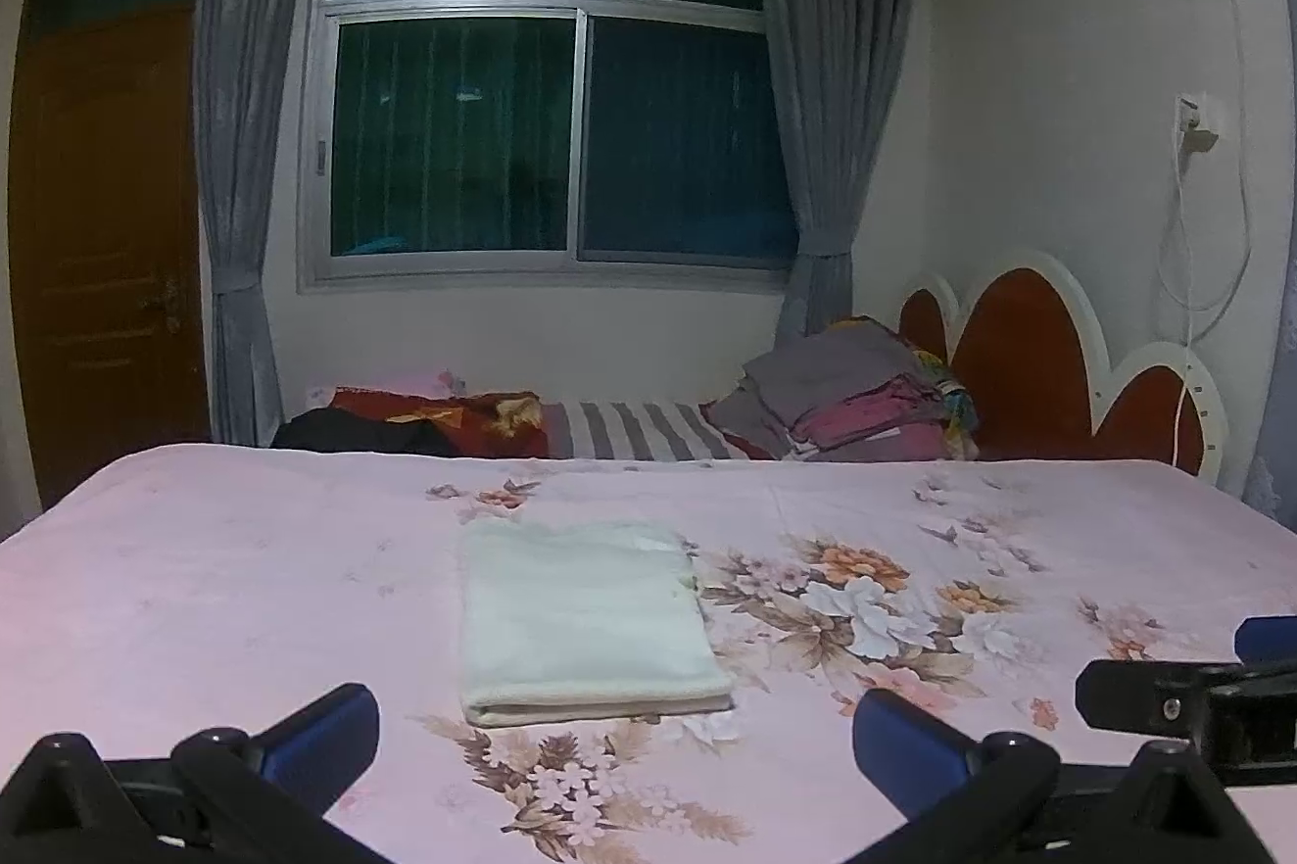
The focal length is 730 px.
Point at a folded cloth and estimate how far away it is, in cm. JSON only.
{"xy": [584, 629], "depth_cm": 48.7}
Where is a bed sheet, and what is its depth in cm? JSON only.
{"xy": [197, 600], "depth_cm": 51.6}
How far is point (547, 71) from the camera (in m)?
1.996
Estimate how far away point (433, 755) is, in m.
0.392
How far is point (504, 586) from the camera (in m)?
0.526
